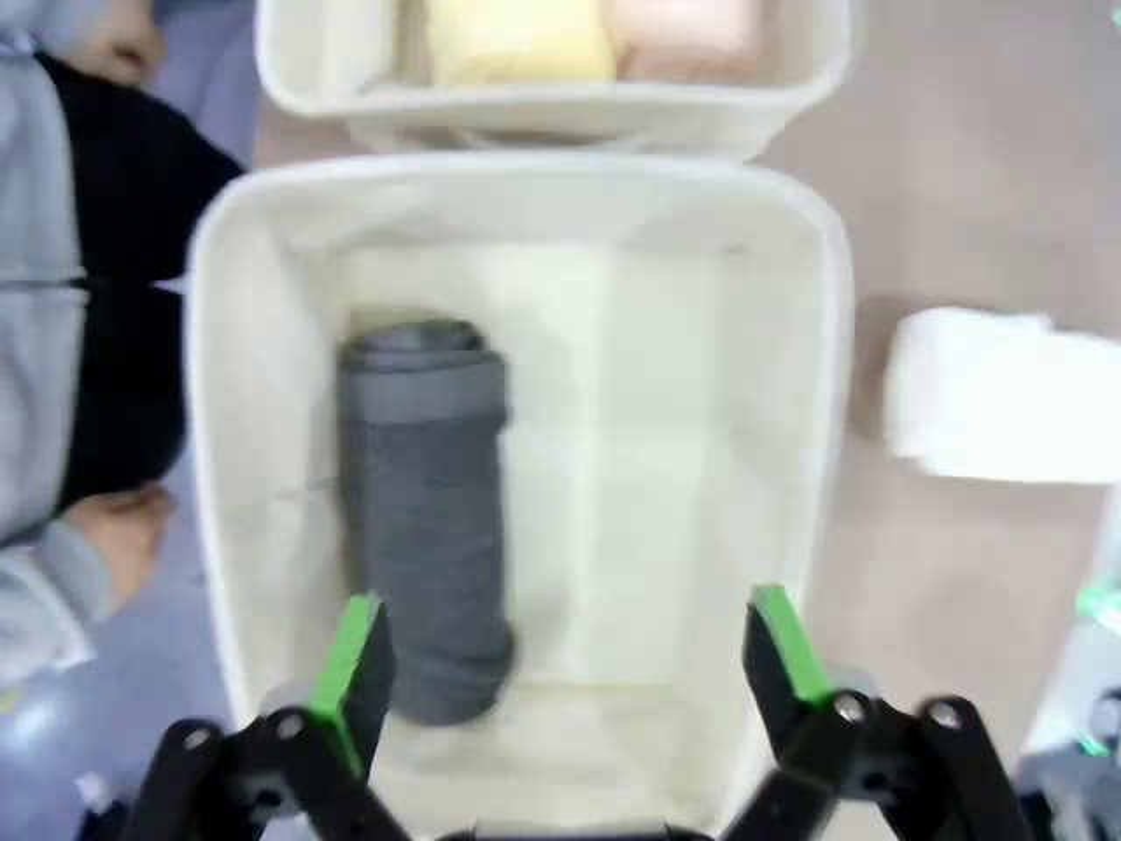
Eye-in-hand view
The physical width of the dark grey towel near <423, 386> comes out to 7.3 centimetres.
